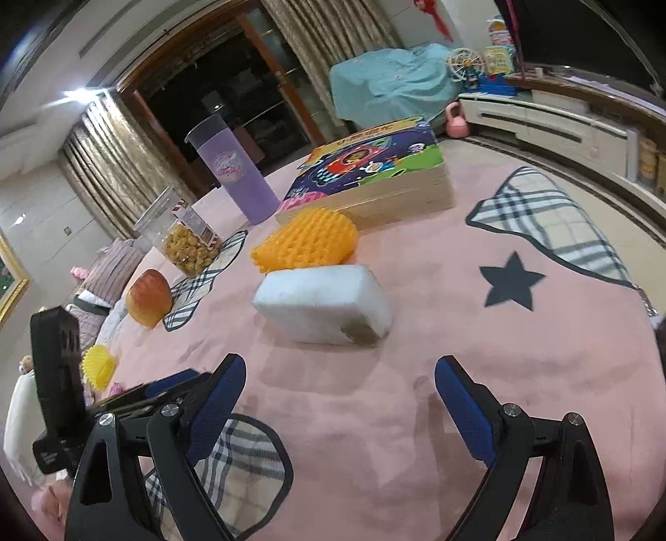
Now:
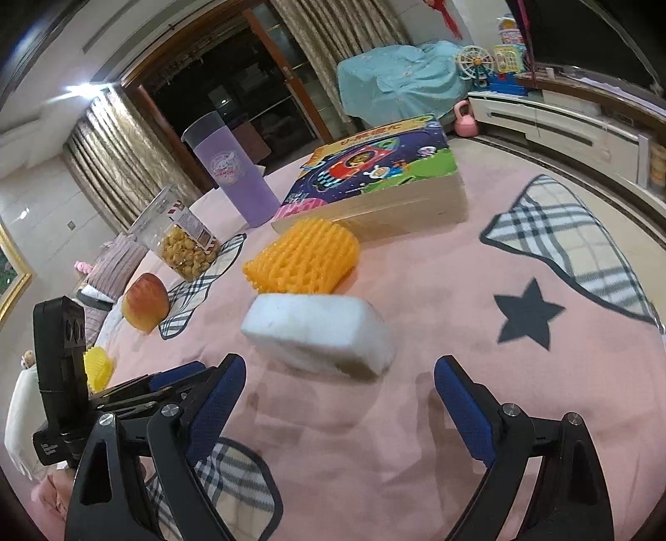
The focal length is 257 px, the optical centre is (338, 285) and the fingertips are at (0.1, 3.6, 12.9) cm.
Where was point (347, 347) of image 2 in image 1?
[352, 305]
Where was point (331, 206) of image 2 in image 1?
[331, 197]
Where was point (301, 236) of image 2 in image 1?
[306, 222]
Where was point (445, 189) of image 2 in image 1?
[433, 179]
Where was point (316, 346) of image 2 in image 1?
[325, 307]
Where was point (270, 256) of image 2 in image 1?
[277, 240]
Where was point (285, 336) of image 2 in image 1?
[296, 303]
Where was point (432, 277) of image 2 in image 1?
[423, 255]
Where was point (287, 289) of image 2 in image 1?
[295, 266]
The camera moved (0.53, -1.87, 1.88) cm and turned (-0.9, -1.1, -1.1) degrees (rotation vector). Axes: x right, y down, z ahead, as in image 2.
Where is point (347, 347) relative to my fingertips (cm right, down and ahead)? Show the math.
Match in image 1: (352, 305)
Lens distortion: small
With the camera's turn undone = (352, 305) rotated by (0.9, 1.1, 1.1) degrees = (357, 301)
Disparity in y = 301 - 347 = -46 px
Pixels from centre = 301 - 285 = 16 px
Depth = (focal length * move down - pixels from centre * move ahead) / disparity = (257 * (-1.87) - 16 * 1.88) / (-46) = (-480.59 - 30.08) / (-46) = -510.67 / (-46) = 11.1 cm
Right of the camera = (x - centre x) * depth / focal length = (347 - 338) * 11.1 / 257 = 0.4 cm
Down from the camera = (y - centre y) * depth / focal length = (347 - 285) * 11.1 / 257 = 2.7 cm
Offset = (right, down, depth) - fingertips = (0.4, 2.7, 11.1) - (0.1, 3.6, 12.9) = (0.3, -0.9, -1.8) cm
Between the fingers? maybe
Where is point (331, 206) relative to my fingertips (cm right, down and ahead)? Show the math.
Match in image 1: (331, 197)
Lens distortion: small
With the camera's turn undone = (331, 197) rotated by (0.9, 1.1, 1.1) degrees = (338, 192)
Disparity in y = 192 - 206 = -14 px
Pixels from centre = 192 - 285 = -93 px
Depth = (focal length * move down - pixels from centre * move ahead) / disparity = (257 * (-1.87) - (-93) * 1.88) / (-14) = (-480.59 - (-174.84)) / (-14) = -305.75 / (-14) = 21.8 cm
Right of the camera: about -0.6 cm
Down from the camera: about -7.0 cm
Offset = (right, down, depth) - fingertips = (-0.6, -7.0, 21.8) - (0.1, 3.6, 12.9) = (-0.7, -10.6, 8.9) cm
Between the fingers? no
